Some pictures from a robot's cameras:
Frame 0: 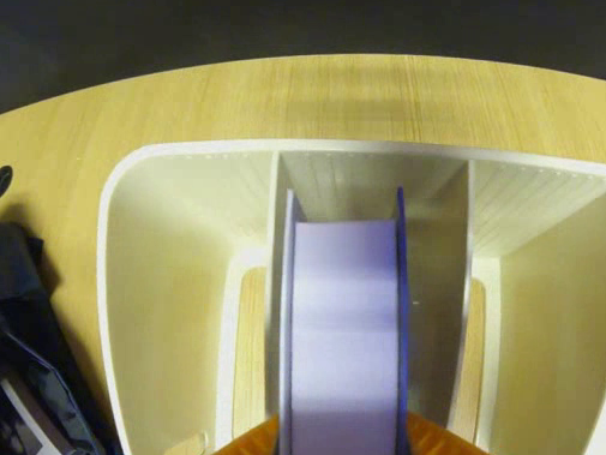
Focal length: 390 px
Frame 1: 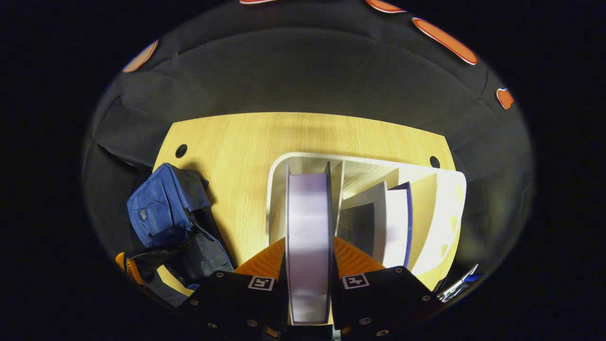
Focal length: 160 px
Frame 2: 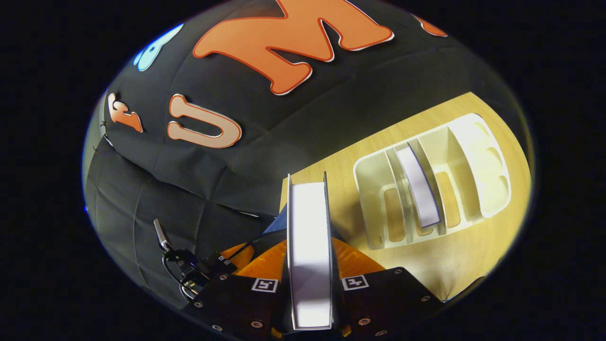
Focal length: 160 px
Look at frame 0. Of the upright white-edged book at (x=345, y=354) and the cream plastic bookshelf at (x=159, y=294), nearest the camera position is the upright white-edged book.
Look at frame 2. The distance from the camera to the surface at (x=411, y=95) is 31.3 cm.
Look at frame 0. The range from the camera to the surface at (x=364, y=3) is 27.0 cm.
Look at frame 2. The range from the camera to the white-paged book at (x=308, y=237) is 12.0 cm.
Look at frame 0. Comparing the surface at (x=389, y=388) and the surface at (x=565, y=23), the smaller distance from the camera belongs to the surface at (x=389, y=388).
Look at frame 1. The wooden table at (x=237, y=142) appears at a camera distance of 38.8 cm.
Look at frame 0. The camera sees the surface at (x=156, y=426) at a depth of 20.6 cm.
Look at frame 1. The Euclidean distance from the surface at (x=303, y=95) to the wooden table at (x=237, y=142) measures 22.8 cm.
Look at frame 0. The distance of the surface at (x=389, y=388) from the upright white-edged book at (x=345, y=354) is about 2.1 cm.
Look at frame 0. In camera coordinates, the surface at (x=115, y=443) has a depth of 29.7 cm.
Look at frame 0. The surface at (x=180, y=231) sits 24.1 cm from the camera.
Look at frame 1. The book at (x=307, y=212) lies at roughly 12.2 cm from the camera.
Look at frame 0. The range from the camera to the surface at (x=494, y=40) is 29.9 cm.
